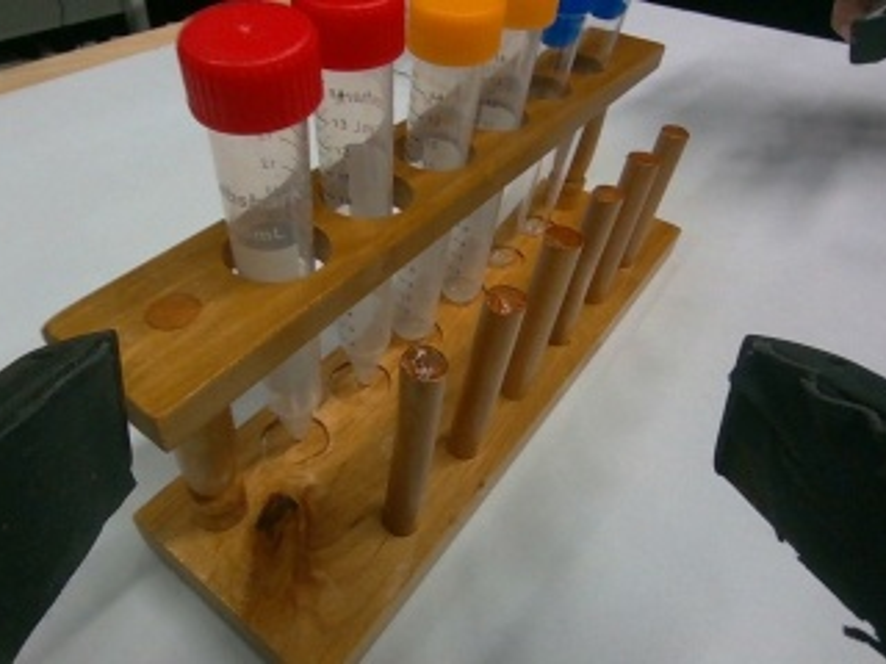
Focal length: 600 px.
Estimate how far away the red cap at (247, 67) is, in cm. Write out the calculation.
True size ≈ 2.0 cm
Edges: (182, 74), (320, 61)
Size in the image = √((320 − 182)² + (74 − 61)²) = 139 px
Depth = focal length × true size ÷ size in the image = 600 × 2.0 ÷ 139 = 8.6 cm
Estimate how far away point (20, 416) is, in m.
0.06
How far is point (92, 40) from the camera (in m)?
2.09
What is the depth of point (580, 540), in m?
0.17
